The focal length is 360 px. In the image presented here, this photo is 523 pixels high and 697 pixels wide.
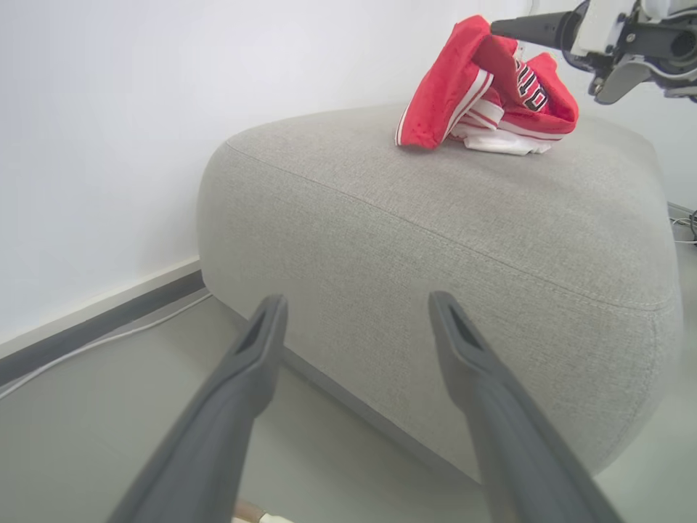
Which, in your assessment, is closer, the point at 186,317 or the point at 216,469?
the point at 216,469

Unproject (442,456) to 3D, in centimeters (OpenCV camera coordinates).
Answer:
(10.1, 20.9, 36.2)

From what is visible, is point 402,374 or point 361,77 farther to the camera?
point 361,77

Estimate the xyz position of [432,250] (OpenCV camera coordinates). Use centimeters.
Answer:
(7.6, -1.0, 31.3)

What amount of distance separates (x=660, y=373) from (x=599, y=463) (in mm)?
98

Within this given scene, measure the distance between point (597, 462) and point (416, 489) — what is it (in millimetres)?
244

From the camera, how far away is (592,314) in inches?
10.11

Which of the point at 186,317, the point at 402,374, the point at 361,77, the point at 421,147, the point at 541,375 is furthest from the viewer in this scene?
the point at 361,77

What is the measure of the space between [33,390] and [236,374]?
2.045ft

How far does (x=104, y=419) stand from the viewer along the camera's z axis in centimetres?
48.0

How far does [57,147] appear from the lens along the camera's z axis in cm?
45.7

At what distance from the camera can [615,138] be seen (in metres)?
0.623

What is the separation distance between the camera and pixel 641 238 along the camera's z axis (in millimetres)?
307

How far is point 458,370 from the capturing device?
0.082m

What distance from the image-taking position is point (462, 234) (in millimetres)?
309

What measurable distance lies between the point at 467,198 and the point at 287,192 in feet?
0.631

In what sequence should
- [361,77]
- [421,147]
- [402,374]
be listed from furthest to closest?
[361,77] → [421,147] → [402,374]

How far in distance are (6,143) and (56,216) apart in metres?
0.107

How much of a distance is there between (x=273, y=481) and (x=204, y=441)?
0.455 m

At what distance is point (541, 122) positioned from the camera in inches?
15.51

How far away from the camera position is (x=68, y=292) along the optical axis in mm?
548

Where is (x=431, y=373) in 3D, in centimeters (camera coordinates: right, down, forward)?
(8.1, 10.8, 33.1)

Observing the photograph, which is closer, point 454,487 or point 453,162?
point 453,162
